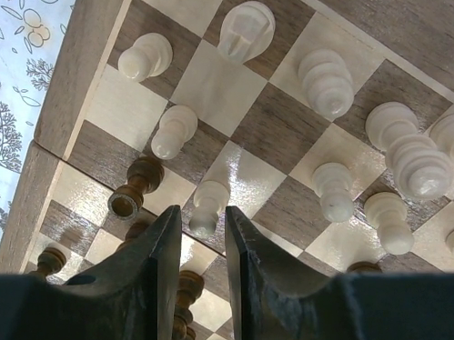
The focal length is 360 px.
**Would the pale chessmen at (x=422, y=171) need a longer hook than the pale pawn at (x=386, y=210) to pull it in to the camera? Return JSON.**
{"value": "no"}

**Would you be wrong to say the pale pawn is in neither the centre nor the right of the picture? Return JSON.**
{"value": "yes"}

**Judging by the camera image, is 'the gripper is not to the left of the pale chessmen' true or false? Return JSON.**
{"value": "false"}

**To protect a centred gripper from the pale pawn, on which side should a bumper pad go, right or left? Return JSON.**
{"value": "right"}

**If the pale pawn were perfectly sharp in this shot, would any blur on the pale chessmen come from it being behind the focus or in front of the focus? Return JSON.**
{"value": "in front of the focus"}

